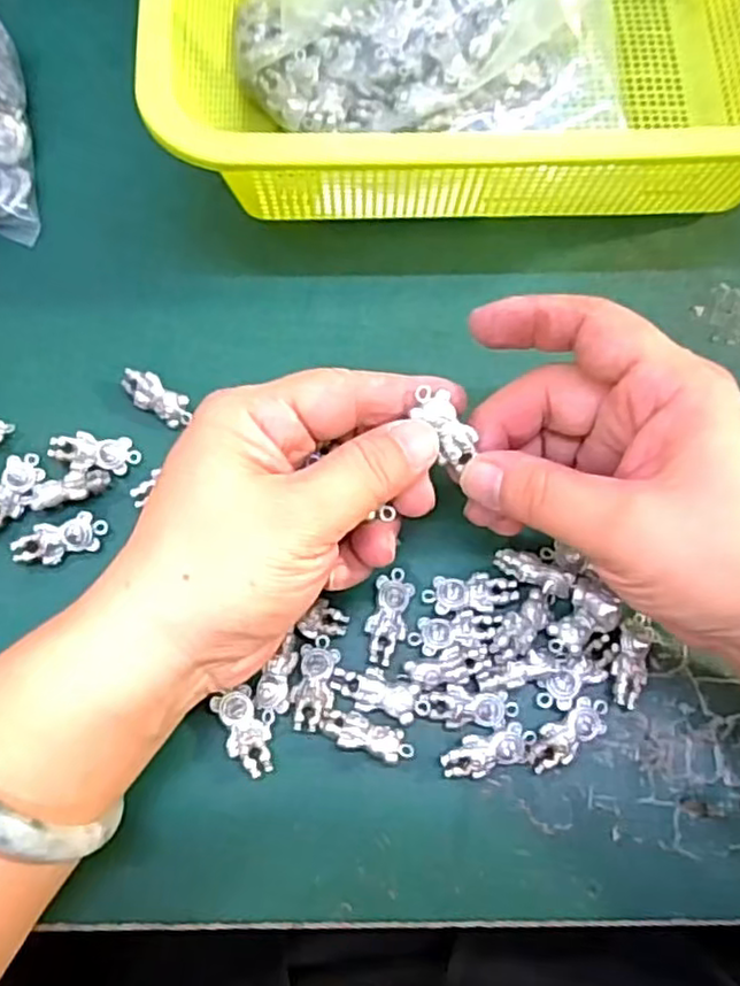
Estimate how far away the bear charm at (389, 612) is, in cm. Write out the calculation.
Opposite edges: (401, 568), (375, 666)
Actual size ~ 3.6 cm
Apparent size = sqrt((401 - 375)**2 + (666 - 568)**2) = 101 px
Focal length ~ 760 px
Distance from the camera = focal length * actual size / apparent size = 760 * 3.6 / 101 = 27.1 cm
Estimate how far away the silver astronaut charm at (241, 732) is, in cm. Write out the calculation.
Opposite edges: (230, 691), (263, 776)
Actual size ~ 3.1 cm
Apparent size = sqrt((263 - 230)**2 + (776 - 691)**2) = 91 px
Distance from the camera = focal length * actual size / apparent size = 760 * 3.1 / 91 = 25.9 cm
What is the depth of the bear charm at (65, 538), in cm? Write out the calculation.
Opposite edges: (12, 554), (108, 527)
Actual size ~ 3.7 cm
Apparent size = sqrt((108 - 12)**2 + (554 - 527)**2) = 100 px
Distance from the camera = focal length * actual size / apparent size = 760 * 3.7 / 100 = 28.1 cm
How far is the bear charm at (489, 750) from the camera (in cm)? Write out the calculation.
Opposite edges: (440, 764), (527, 738)
Actual size ~ 3.1 cm
Apparent size = sqrt((527 - 440)**2 + (764 - 738)**2) = 91 px
Distance from the camera = focal length * actual size / apparent size = 760 * 3.1 / 91 = 25.9 cm
